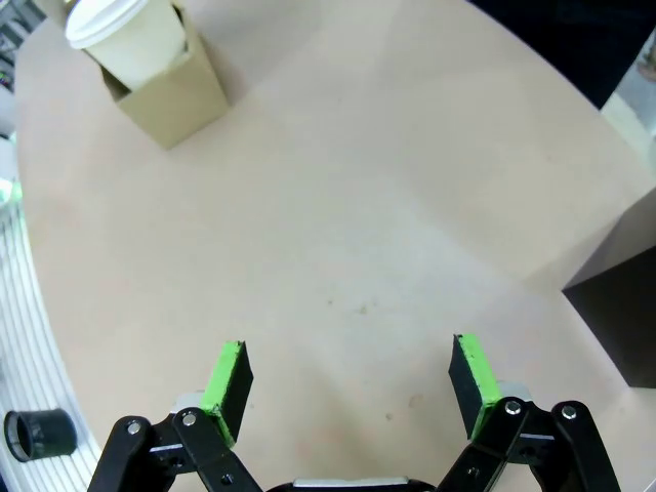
Input: What's the depth to the carrier at (169, 97), in inches?
Output: 11.8
Input: Guess how far the box at (620, 297) is from the lens. Report lengths in inches.
Output: 7.2
Input: Depth estimate for pixel (186, 203), please. Report lengths in inches.
Output: 13.1
